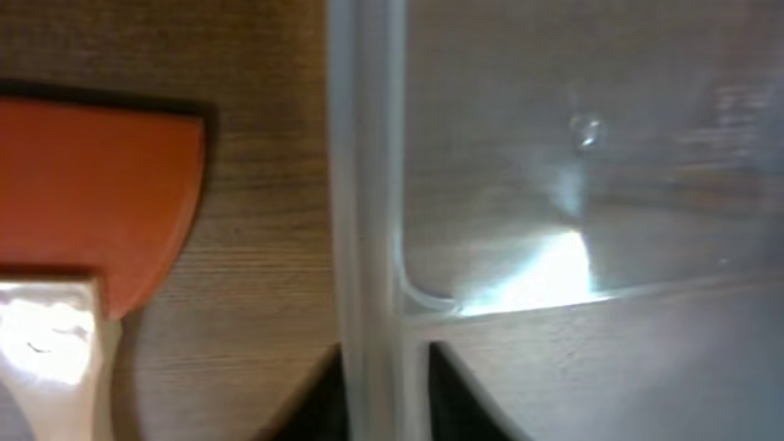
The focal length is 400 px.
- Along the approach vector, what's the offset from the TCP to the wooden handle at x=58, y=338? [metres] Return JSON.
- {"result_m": 0.028}
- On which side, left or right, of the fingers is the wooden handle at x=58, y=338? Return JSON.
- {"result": "left"}
